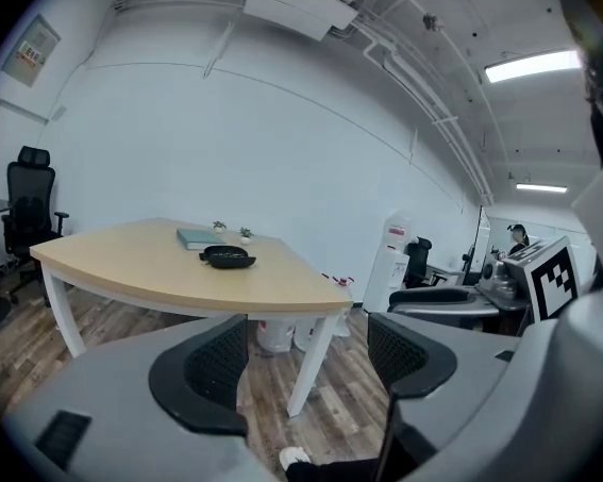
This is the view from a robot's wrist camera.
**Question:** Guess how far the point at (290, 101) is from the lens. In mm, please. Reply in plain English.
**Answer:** Seen from the camera, the point at (290, 101) lies at a depth of 1199 mm.

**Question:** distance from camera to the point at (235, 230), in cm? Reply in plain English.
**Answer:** Along the camera's viewing axis, the point at (235, 230) is 129.3 cm out.

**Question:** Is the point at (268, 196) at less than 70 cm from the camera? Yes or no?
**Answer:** no

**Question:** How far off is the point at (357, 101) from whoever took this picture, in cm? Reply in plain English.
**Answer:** The point at (357, 101) lies at roughly 142.3 cm from the camera.

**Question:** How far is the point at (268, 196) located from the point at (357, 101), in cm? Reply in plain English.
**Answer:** The Euclidean distance from the point at (268, 196) to the point at (357, 101) measures 154.8 cm.

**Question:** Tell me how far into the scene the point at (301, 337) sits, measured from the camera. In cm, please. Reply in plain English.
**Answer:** The distance between the lens and the point at (301, 337) is 112.0 cm.

